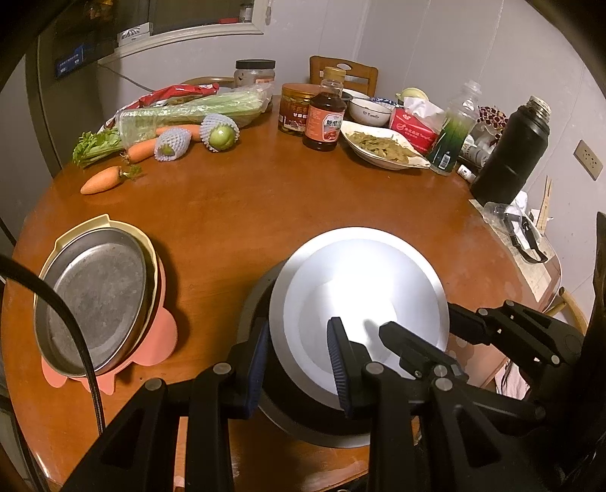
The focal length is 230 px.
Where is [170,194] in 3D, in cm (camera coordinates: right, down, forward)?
(-17.2, -9.2, 26.2)

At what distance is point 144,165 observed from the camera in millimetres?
296

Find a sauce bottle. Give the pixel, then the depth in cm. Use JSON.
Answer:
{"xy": [325, 112], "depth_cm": 31.0}

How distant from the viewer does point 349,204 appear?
0.966 ft

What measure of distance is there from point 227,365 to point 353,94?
75.3 centimetres

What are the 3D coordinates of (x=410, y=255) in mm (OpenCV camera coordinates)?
(71, -6, 138)

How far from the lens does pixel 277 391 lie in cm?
12.0

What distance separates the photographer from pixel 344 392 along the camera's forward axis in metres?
0.08

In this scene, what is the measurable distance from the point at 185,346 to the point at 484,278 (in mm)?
376

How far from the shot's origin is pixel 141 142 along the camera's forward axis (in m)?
0.29

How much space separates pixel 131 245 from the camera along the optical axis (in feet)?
0.54

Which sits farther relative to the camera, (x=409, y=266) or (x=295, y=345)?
(x=409, y=266)

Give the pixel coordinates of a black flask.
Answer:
(511, 151)

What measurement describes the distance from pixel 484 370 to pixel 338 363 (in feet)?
0.75

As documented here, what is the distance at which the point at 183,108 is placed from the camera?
291 mm

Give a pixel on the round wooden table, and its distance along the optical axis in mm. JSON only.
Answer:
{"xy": [264, 196], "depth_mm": 279}

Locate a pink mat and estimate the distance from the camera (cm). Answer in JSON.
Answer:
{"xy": [159, 340], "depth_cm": 13.6}

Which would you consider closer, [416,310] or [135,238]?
[416,310]

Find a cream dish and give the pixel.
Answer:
[102, 221]

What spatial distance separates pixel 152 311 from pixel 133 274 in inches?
1.67

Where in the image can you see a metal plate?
(98, 294)

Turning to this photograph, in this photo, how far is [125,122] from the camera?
0.853 feet

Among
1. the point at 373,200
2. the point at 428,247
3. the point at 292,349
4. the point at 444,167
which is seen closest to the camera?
the point at 292,349
